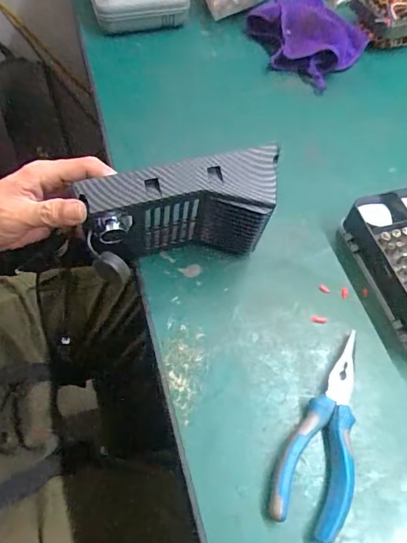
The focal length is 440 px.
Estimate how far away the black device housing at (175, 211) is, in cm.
36.3
